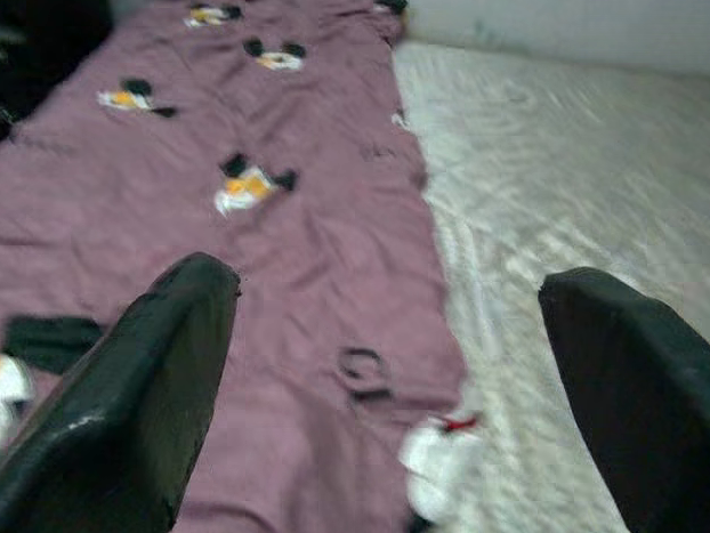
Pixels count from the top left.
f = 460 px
Of point (569, 369) and the blanket located at (217, 217), the one with the larger depth is the blanket located at (217, 217).
The extra depth of point (261, 319) over point (245, 495) is 0.193 m.
Point (315, 108) lies at roughly 0.818 m from the camera.
